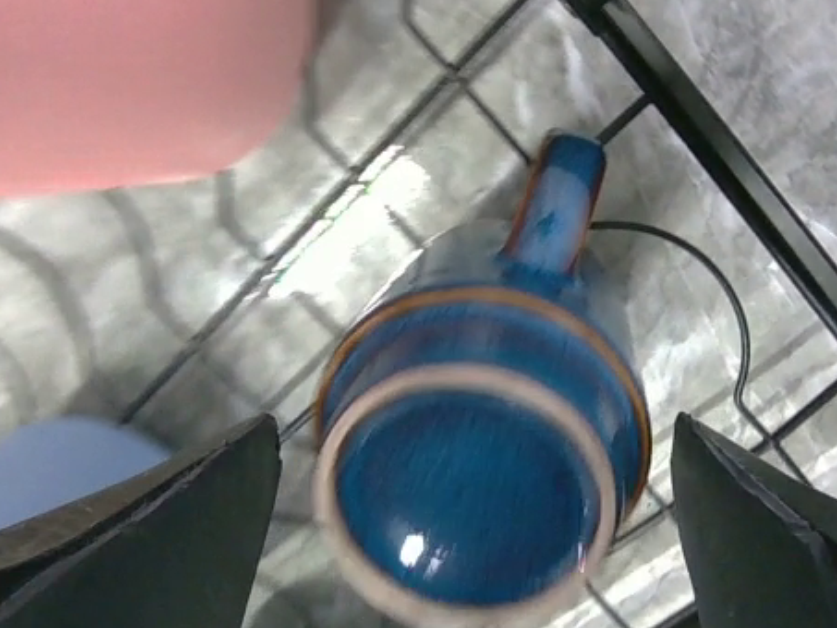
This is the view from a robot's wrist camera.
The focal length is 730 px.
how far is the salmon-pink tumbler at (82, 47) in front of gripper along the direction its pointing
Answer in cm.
Roughly 2.0 centimetres.
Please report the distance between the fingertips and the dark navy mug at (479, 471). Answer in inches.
Close to 1.3 inches.
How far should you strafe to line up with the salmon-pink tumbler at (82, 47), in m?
About 0.056 metres to the left, I think.
